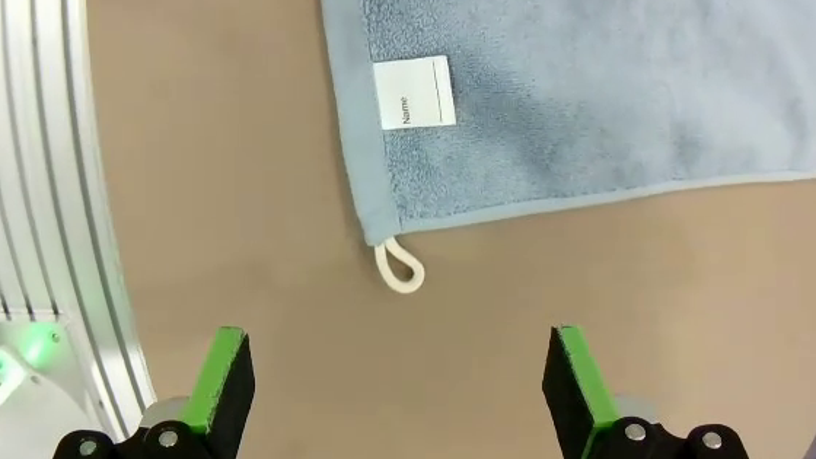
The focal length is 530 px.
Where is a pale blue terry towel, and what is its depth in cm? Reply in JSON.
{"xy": [630, 3], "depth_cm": 23.2}
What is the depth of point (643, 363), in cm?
30.4
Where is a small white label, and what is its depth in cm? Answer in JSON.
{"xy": [413, 88], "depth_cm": 23.7}
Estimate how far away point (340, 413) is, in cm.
29.1
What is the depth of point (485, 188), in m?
0.26
